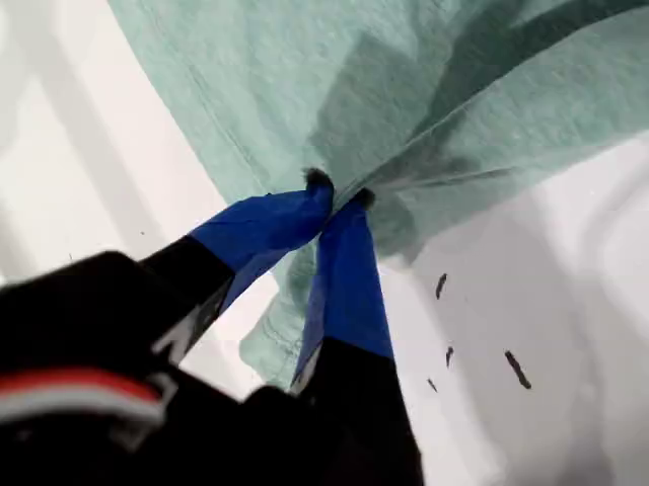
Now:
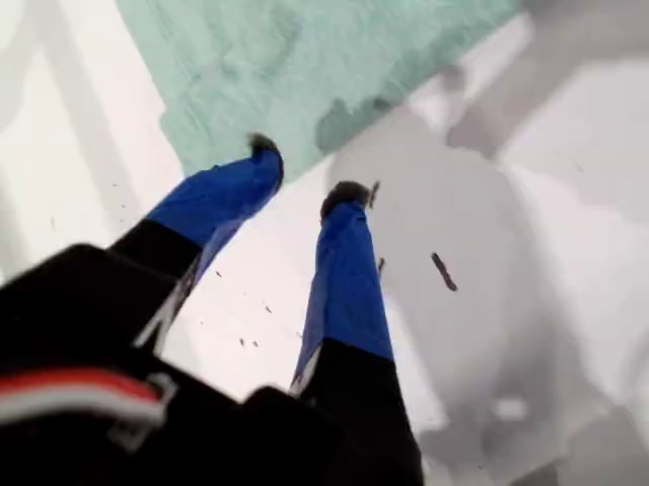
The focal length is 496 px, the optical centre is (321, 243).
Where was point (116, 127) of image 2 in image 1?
[143, 179]
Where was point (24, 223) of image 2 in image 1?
[39, 254]
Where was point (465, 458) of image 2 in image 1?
out of view
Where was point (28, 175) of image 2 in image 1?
[40, 210]
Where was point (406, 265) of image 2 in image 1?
[476, 357]
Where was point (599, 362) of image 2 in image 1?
out of view
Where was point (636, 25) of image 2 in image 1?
out of view
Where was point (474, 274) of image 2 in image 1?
[550, 375]
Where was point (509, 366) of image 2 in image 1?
[580, 455]
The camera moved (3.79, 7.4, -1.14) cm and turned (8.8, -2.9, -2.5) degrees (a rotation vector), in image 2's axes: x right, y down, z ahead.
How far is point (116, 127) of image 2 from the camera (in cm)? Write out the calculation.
Same point in image 1: (143, 179)
Lens distortion: small
Corrected for the turn = (143, 179) rotated by (-8.8, 2.9, 2.5) degrees = (174, 249)
Disparity in y = 249 - 127 = 122 px
Pixels from centre = 249 - 243 = 6 px
Depth = (focal length * move down - pixels from centre * move ahead) / disparity = (496 * 7.4 - 6 * (-1.14)) / 122 = (3670.4 - (-6.84)) / 122 = 3677.24 / 122 = 30.1 cm
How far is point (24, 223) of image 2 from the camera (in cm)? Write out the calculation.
Same point in image 1: (39, 254)
Lens distortion: small
Corrected for the turn = (39, 254) rotated by (-8.8, 2.9, 2.5) degrees = (66, 318)
Disparity in y = 318 - 223 = 95 px
Pixels from centre = 318 - 243 = 75 px
Depth = (focal length * move down - pixels from centre * move ahead) / disparity = (496 * 7.4 - 75 * (-1.14)) / 95 = (3670.4 - (-85.5)) / 95 = 3755.9 / 95 = 39.5 cm
